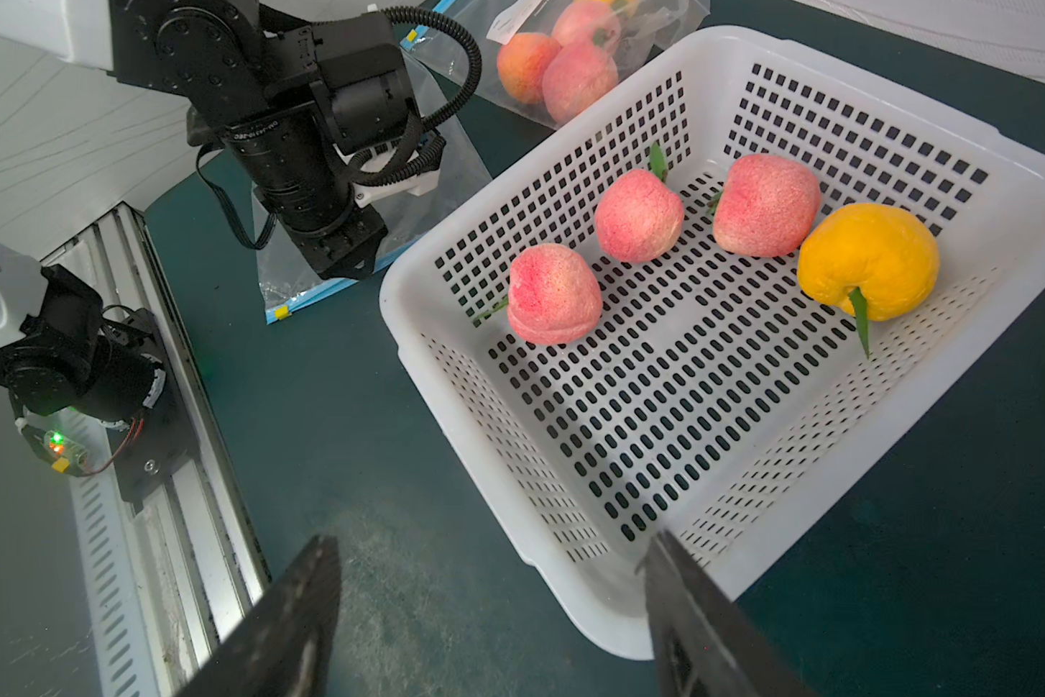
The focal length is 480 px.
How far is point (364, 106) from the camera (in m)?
0.303
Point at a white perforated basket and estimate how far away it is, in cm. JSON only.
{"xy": [619, 635], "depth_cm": 21.6}
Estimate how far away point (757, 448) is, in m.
0.329
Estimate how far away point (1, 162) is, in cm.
56.4
